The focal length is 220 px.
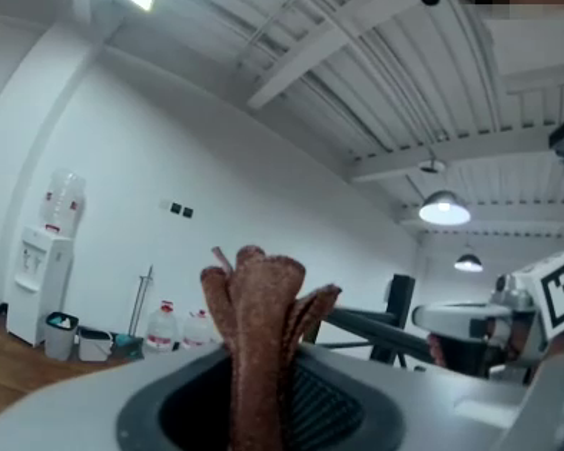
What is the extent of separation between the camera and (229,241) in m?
1.969

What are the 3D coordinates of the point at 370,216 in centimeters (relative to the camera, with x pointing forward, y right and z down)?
(327.6, 135.7, -13.7)

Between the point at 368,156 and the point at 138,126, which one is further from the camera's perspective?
the point at 368,156

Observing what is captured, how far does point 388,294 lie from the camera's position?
1.640 metres

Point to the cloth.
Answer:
[262, 354]

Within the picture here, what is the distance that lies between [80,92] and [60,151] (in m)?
0.524

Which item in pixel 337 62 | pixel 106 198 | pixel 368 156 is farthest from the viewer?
pixel 368 156

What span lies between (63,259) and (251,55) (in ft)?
7.508

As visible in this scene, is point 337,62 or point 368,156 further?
point 368,156

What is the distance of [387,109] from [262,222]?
1713mm

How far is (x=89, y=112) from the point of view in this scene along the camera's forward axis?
3.933 ft

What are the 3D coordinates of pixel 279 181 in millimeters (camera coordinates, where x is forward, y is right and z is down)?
(2306, -18, -479)

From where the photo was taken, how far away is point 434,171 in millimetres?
1817

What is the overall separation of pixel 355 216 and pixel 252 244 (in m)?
1.673

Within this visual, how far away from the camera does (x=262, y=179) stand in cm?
218.5

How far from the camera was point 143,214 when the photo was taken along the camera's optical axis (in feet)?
4.988

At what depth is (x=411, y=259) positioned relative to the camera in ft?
13.927

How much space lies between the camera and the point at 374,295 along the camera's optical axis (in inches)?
132.78
